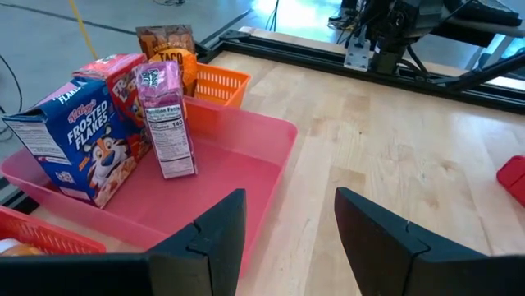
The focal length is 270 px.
Which is closest to the camera between the purple packet and the pink tray?
Answer:
The purple packet, it seems.
I'd like the distance from the camera to the red box at 111,69. Answer in centimetres. A rough figure will do.
Answer:
Its depth is about 27 centimetres.
Does the purple packet fit in 5 centimetres of space side to side?
Answer:
Yes.
